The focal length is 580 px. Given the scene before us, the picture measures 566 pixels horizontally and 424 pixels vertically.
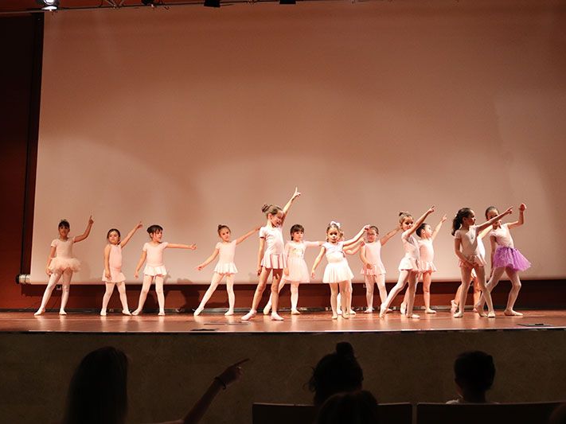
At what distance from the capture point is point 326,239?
9.17 m

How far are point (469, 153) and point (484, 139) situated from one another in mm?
334

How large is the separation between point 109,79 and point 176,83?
1158 mm

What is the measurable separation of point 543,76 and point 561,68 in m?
0.33

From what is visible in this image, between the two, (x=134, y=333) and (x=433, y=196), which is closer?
(x=134, y=333)

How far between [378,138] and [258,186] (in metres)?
2.11

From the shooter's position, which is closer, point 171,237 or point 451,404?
point 451,404

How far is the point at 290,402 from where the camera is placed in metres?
4.11

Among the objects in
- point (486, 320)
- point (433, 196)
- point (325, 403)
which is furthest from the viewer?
point (433, 196)

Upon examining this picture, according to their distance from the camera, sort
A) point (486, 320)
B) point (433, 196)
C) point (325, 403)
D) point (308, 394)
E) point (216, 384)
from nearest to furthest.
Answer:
point (325, 403) < point (216, 384) < point (308, 394) < point (486, 320) < point (433, 196)

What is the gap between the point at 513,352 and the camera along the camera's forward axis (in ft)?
13.9

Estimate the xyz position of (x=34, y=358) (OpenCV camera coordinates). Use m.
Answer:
(-1.86, 1.10, 4.34)

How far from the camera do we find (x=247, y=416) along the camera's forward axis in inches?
159

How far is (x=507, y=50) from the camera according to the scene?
372 inches

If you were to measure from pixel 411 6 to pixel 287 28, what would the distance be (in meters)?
2.08

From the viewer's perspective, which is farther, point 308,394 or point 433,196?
point 433,196

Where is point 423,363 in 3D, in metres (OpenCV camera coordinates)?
(1.02, 1.10, 4.21)

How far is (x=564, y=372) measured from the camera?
4190mm

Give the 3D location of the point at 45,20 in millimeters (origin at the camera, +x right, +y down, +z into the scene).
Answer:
(-4071, -3293, 9932)

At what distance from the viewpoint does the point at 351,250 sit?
27.1ft

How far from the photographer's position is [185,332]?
4.35 m

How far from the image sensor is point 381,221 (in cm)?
922

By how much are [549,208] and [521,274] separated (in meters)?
1.17
